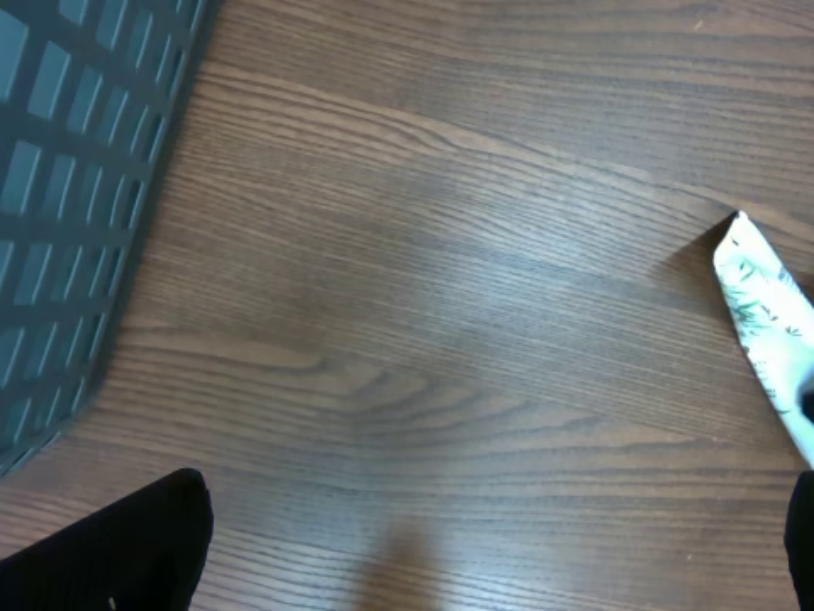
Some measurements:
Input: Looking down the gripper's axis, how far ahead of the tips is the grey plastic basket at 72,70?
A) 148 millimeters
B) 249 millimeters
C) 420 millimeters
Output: A
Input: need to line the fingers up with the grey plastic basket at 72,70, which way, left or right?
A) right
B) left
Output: B
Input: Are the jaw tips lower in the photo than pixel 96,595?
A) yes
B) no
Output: B
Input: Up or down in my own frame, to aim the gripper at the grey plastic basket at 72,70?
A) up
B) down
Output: A
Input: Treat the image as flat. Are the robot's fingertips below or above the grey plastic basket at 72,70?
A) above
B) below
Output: B
